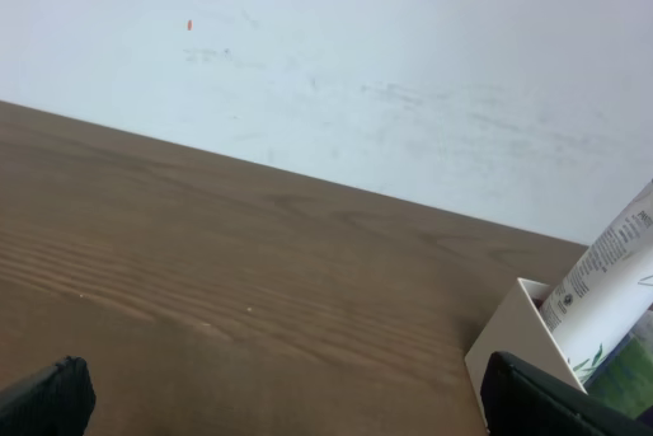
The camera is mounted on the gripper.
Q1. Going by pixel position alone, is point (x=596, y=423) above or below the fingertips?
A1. below

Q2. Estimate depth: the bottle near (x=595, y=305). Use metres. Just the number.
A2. 0.250

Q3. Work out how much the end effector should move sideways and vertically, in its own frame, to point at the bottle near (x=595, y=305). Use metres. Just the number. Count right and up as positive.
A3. 0.195, -0.080

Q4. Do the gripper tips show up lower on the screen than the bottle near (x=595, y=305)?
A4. yes

